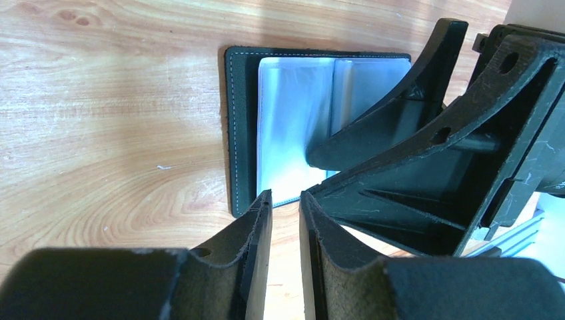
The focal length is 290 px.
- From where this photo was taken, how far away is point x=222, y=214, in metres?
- around 0.184 metres
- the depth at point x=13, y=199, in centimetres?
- around 12.5 centimetres
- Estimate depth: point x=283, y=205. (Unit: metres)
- around 0.208 metres
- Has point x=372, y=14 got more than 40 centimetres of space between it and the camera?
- nope
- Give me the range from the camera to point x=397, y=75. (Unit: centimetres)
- around 22.0 centimetres
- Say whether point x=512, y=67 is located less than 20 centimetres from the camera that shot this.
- yep
